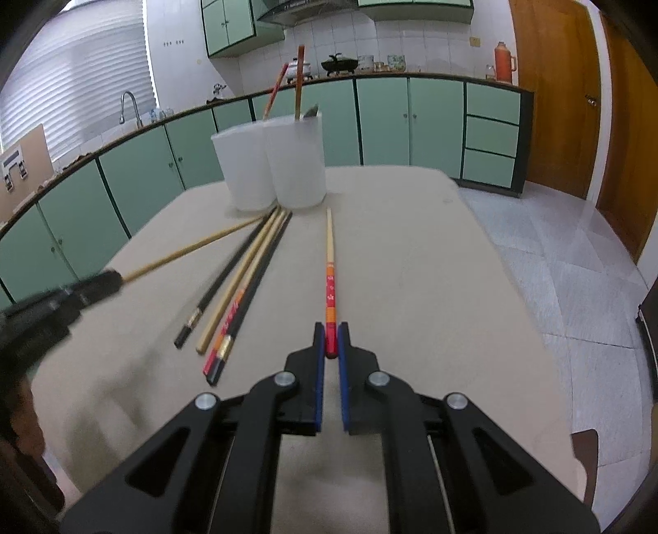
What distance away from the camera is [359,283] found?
214 millimetres

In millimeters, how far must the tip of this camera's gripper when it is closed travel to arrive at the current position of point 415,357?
64

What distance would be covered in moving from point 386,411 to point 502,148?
5.868 ft

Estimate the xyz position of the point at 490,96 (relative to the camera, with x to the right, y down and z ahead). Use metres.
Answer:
(0.976, -1.062, 1.035)

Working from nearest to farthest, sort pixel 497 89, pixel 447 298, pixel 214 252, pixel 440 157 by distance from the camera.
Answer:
pixel 447 298, pixel 214 252, pixel 497 89, pixel 440 157

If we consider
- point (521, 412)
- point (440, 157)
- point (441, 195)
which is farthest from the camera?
point (440, 157)

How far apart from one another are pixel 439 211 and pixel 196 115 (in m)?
1.783

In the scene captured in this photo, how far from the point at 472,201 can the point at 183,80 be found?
8.451 ft

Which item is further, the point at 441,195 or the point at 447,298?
the point at 441,195

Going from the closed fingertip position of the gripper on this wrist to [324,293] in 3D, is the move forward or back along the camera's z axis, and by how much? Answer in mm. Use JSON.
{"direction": "forward", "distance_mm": 81}

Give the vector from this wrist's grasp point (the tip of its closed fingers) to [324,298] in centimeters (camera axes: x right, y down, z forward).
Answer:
(-0.6, -1.3, 7.7)

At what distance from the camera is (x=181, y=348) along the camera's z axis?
0.177m

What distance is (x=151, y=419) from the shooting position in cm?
12.6

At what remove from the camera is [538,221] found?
114.6cm

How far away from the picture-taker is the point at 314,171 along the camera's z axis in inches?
12.35

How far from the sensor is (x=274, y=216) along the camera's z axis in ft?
1.056

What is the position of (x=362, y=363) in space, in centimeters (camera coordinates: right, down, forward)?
(1.1, 3.4, 8.6)

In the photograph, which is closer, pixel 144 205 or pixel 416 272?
pixel 416 272

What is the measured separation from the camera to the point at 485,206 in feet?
4.310

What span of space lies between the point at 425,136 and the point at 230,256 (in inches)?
63.86

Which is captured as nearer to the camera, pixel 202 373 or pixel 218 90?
pixel 202 373

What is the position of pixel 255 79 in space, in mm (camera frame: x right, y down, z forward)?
(-806, -2034, 2051)

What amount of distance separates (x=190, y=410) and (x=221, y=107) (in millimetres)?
2086

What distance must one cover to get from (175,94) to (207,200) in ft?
6.910

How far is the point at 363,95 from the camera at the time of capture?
4.599ft

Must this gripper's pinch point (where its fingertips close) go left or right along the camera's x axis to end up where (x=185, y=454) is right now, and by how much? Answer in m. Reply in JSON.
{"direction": "left", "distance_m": 0.036}

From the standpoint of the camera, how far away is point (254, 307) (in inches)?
8.15
